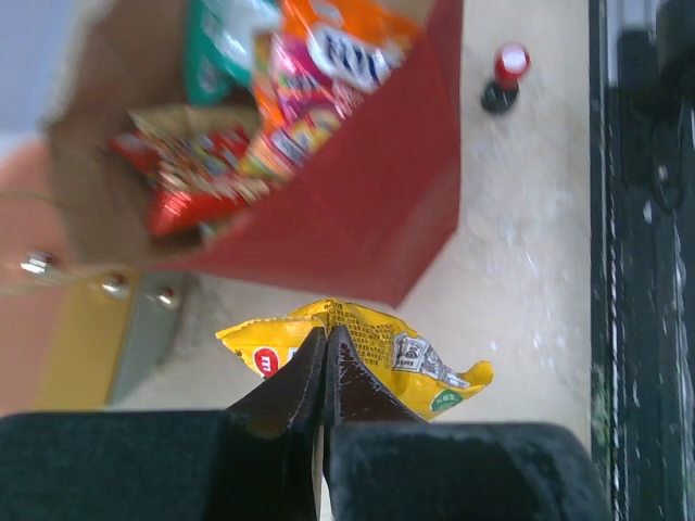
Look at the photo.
Prompt: Can you see whether the surface at (250, 125) or the surface at (105, 483) is farther from the camera? Tell me briefly.
Response: My answer is the surface at (250, 125).

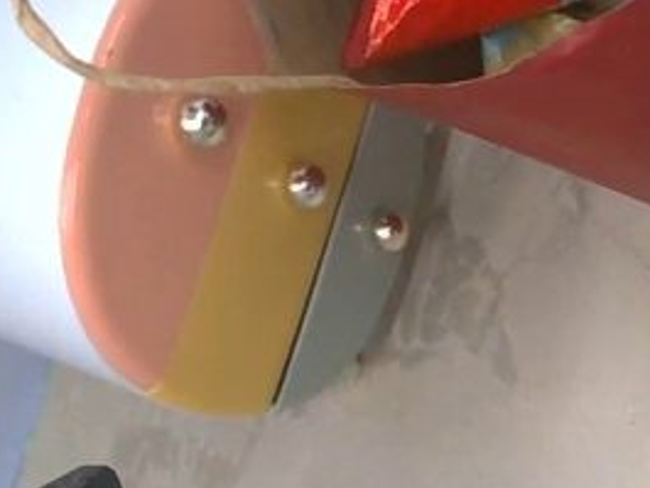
Prompt: Can you see whether the surface at (607, 38) or the surface at (244, 199) is farther from the camera? Tell me briefly.
Response: My answer is the surface at (244, 199).

